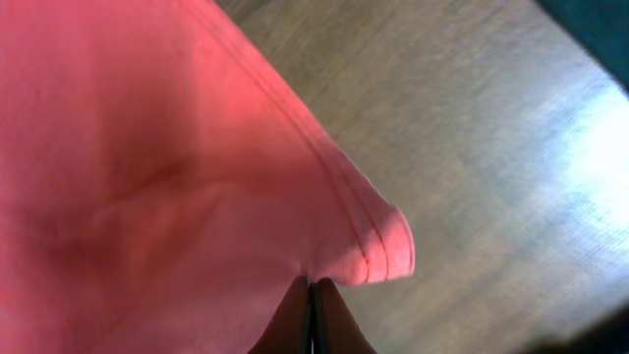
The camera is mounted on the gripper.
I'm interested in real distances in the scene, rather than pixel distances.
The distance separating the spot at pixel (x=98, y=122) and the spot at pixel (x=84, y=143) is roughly 2 centimetres.
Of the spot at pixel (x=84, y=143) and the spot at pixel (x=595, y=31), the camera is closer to the spot at pixel (x=595, y=31).
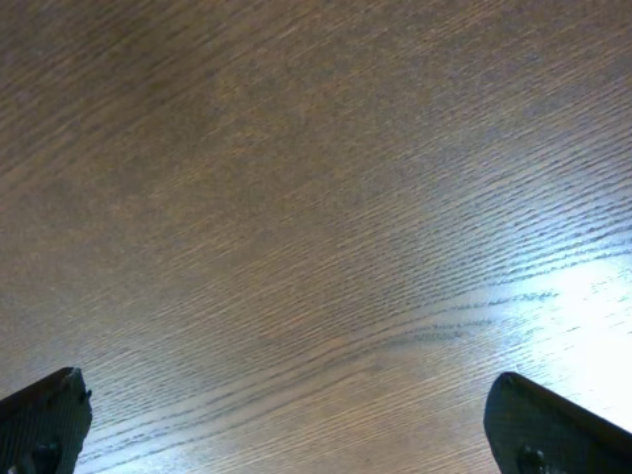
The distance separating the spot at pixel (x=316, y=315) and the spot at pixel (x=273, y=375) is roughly 5 centimetres.
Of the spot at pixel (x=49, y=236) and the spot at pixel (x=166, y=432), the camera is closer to the spot at pixel (x=49, y=236).
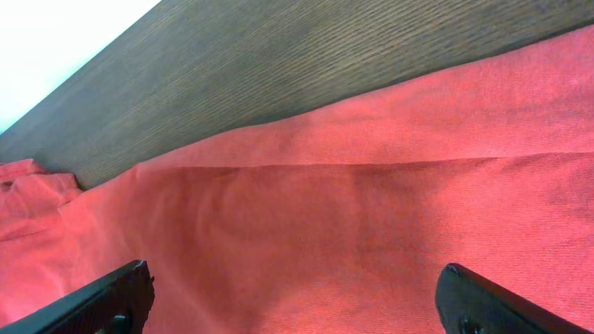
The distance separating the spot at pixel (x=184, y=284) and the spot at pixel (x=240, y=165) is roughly 9 centimetres.
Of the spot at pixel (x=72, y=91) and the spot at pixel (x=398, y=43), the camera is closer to the spot at pixel (x=398, y=43).
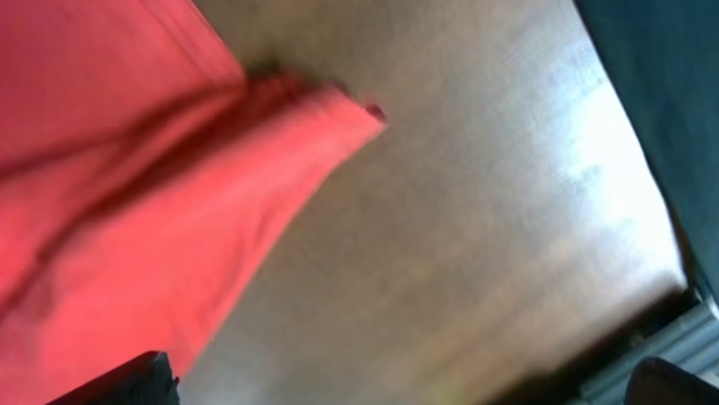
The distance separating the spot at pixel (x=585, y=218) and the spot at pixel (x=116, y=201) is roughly 26 centimetres.
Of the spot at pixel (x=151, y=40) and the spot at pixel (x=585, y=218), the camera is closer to the spot at pixel (x=151, y=40).
